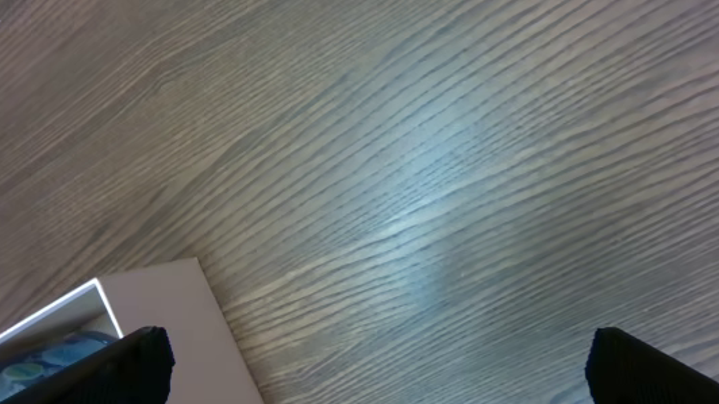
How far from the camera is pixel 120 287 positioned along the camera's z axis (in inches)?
11.74

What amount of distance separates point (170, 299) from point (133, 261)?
98mm

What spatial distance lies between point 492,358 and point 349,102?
0.733 ft

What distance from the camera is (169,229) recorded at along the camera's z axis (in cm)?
39.3

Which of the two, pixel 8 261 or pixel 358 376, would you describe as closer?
pixel 358 376

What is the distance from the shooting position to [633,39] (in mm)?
294

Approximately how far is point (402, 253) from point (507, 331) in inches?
3.75

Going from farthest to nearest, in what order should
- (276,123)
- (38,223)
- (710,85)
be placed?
(38,223)
(276,123)
(710,85)

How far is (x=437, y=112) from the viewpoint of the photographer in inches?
13.01

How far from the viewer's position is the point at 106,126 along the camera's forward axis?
41.2cm

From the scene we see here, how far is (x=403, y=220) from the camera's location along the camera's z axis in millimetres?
337

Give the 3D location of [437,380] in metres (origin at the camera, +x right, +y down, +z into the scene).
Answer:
(0.059, 0.134, 0.331)

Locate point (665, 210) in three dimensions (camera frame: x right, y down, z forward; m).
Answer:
(0.208, 0.006, 0.289)

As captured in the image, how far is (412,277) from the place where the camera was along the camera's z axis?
0.335m

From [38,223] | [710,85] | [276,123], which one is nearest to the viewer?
[710,85]

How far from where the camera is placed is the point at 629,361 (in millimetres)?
79

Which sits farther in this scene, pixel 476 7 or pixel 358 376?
pixel 358 376

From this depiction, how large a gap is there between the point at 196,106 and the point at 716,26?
1.303 ft

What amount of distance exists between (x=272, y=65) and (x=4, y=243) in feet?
1.082

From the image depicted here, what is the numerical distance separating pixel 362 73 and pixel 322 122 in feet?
0.165

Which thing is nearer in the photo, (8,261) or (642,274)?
(642,274)

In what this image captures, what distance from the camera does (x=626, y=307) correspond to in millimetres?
296

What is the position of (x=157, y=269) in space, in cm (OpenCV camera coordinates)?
(-15.2, 5.1, 33.5)
